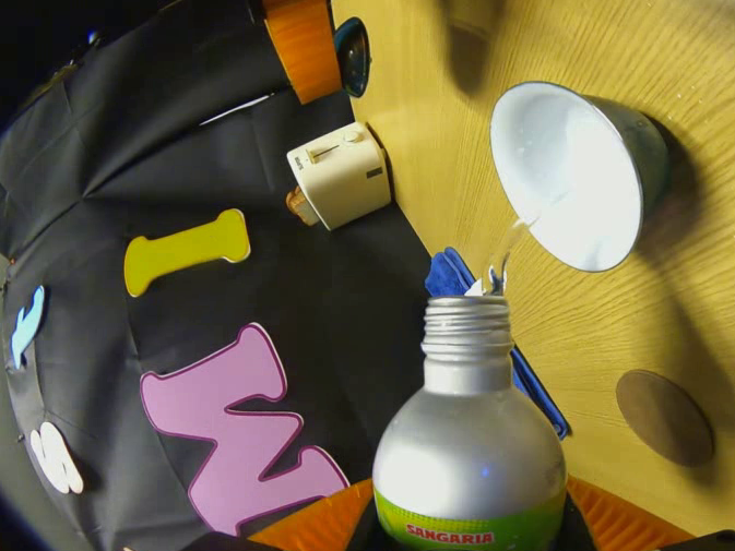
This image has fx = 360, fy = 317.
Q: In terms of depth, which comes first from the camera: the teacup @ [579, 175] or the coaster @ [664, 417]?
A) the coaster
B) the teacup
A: B) the teacup
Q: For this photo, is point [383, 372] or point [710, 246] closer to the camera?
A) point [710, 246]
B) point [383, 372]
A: A) point [710, 246]
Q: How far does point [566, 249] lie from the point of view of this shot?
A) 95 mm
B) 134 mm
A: B) 134 mm
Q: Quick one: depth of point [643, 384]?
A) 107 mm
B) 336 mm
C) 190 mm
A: C) 190 mm
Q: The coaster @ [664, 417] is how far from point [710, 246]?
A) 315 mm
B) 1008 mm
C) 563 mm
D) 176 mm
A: D) 176 mm
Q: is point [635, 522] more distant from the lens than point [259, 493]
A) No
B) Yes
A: A) No
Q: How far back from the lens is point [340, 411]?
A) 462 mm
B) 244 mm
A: A) 462 mm
